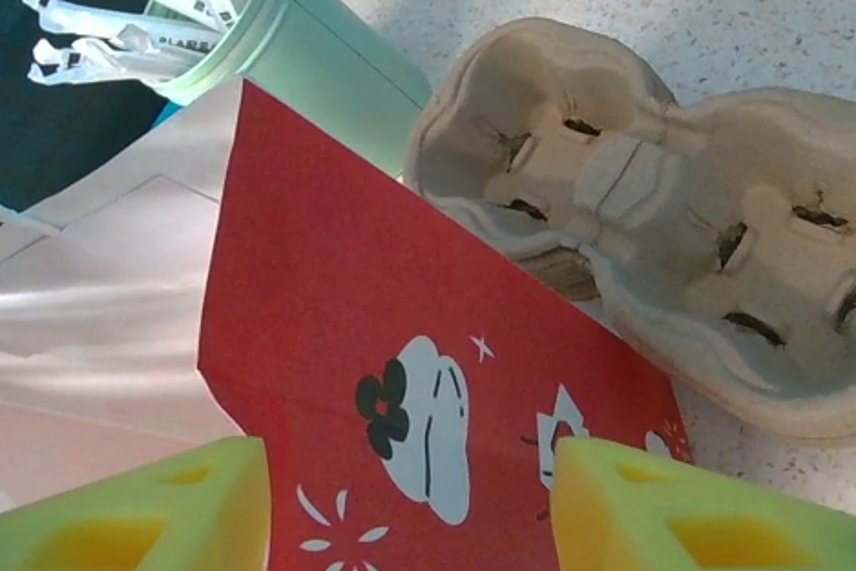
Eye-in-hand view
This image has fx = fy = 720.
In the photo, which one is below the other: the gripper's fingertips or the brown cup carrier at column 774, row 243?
the gripper's fingertips
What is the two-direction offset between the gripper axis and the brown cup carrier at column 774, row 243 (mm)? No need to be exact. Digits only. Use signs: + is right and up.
(137, -56)
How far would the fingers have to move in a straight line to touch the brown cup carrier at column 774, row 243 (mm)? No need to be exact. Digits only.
220
